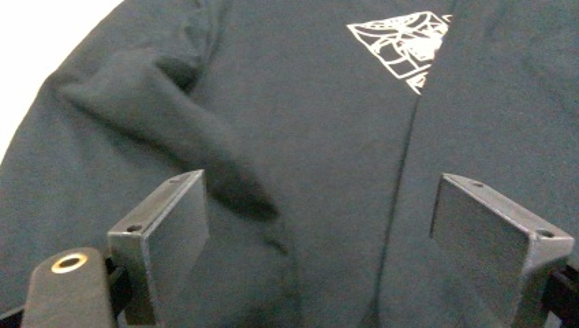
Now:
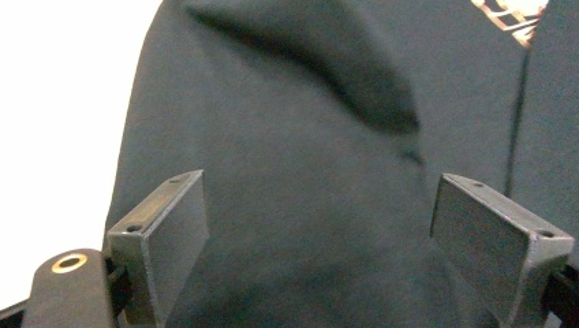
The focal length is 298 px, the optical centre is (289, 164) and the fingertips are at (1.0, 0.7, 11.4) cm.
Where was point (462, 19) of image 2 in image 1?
[353, 72]
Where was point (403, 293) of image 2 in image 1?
out of view
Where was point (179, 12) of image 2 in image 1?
[57, 99]
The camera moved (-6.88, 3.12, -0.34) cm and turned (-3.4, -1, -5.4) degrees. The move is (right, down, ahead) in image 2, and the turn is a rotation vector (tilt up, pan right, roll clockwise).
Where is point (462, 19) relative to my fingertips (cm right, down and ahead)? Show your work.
Match in image 1: (353, 72)
Lens distortion: small
Corrected for the turn = (353, 72) rotated by (3.4, 1, 5.4) degrees = (369, 59)
Disparity in x = 369 - 462 = -93 px
Pixels from centre = 369 - 289 = 80 px
Depth = (focal length * move right - pixels from centre * move ahead) / disparity = (298 * (-6.88) - 80 * (-0.34)) / (-93) = (-2050.24 - (-27.2)) / (-93) = -2023.04 / (-93) = 21.8 cm
Right of the camera ~ 12.8 cm
Down from the camera ~ -10.7 cm
Offset = (right, down, depth) - fingertips = (12.8, -10.7, 21.8) - (1.0, 0.7, 11.4) = (11.8, -11.4, 10.4) cm
Would closing now pinch that exact spot? no
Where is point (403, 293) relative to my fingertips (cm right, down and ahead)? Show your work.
Match in image 1: out of view, so can't triangulate
Depth ~ 11.9 cm
Right of the camera = (x - centre x) * depth / focal length = (403 - 289) * 11.9 / 298 = 4.6 cm
Down from the camera = (y - centre y) * depth / focal length = (293 - 164) * 11.9 / 298 = 5.2 cm
Offset = (right, down, depth) - fingertips = (4.6, 5.2, 11.9) - (1.0, 0.7, 11.4) = (3.6, 4.5, 0.5) cm
Would closing now pinch that exact spot? no
